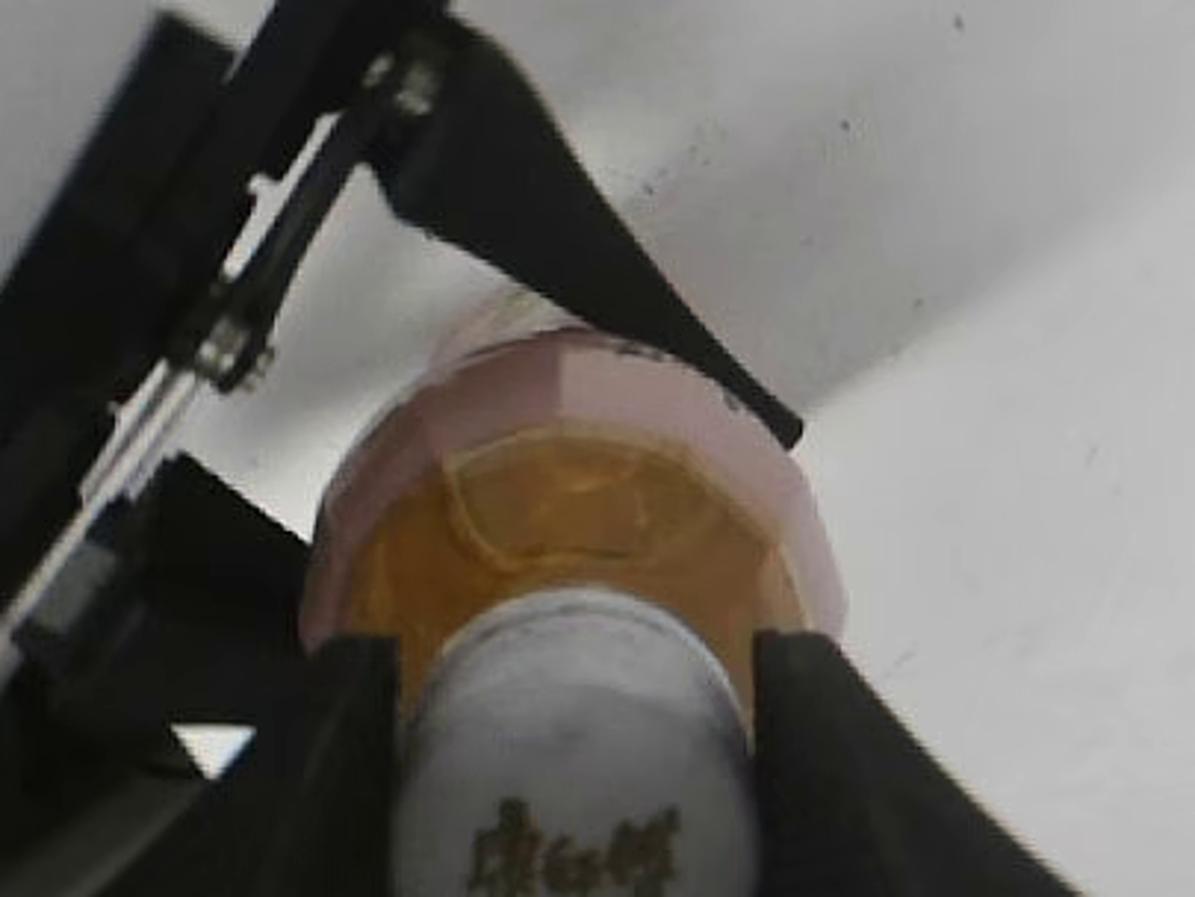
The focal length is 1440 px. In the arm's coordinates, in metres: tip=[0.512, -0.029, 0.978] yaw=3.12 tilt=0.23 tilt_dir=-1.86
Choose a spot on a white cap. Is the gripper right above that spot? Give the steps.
White cap: pixel (573, 807)
Going straight down, the gripper lands at: (580, 746)
Gap right in the picture ≈ -0.002 m
Gap up in the picture ≈ 0.002 m
Picture right, in the arm's axes = (cos(yaw), sin(yaw)) = (cos(3.12), sin(3.12)) = (-1.000, 0.022)
Picture up, in the arm's axes = (-sin(yaw), cos(yaw)) = (-0.022, -1.000)
Move = gap right × picture right + gap up × picture up = -0.002 × (-1.000, 0.022) + 0.002 × (-0.022, -1.000) = (0.002, -0.002) m
Target = tip + move = (0.512, -0.029) + (0.002, -0.002) = (0.514, -0.031) m
Length of the move = √(0.002² + (-0.002)²) = 0.003 m
Lined up (within 0.02 m)? 0.003 < 0.02, so yes
